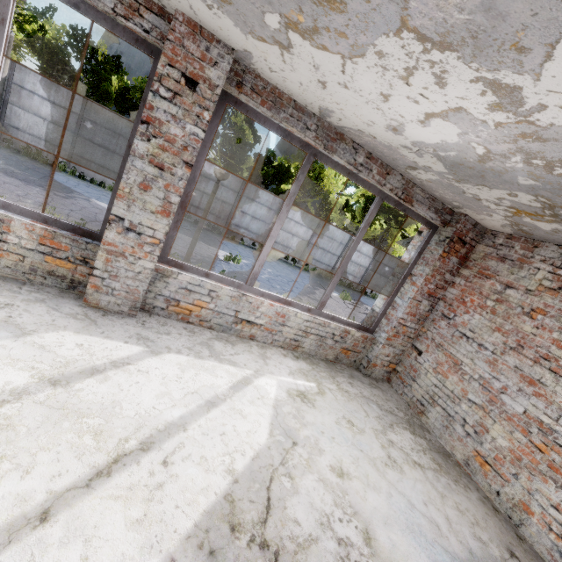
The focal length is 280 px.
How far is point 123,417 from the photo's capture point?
7.43 feet

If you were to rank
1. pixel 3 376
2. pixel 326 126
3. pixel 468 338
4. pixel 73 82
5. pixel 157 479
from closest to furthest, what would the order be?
pixel 157 479 → pixel 3 376 → pixel 326 126 → pixel 468 338 → pixel 73 82

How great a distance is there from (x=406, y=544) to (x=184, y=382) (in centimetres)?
244

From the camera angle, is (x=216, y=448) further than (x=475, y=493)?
No

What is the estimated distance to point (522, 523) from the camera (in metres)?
3.19

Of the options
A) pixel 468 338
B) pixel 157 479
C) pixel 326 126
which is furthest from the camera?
pixel 468 338

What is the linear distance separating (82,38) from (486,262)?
22715 millimetres

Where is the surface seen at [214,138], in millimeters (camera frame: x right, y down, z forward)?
(-4505, -9696, 19094)

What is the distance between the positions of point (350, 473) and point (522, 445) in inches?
90.5

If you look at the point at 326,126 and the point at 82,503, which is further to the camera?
the point at 326,126

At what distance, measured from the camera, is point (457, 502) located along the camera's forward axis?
124 inches

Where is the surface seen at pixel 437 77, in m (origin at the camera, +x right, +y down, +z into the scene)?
(1.02, -1.32, 1.82)

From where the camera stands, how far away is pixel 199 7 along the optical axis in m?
2.38

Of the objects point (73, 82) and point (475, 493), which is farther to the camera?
point (73, 82)

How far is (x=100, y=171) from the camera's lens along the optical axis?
49.9 feet

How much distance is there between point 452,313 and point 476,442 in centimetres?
188

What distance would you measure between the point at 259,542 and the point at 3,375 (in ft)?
7.33

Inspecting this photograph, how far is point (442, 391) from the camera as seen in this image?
4.43 m

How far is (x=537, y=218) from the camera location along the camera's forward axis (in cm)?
323

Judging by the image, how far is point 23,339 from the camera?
2510mm

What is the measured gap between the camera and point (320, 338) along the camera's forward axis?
4.79m

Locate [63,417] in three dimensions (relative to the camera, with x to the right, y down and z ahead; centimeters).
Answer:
(-159, 100, 205)

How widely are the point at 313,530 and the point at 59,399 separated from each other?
86.3 inches
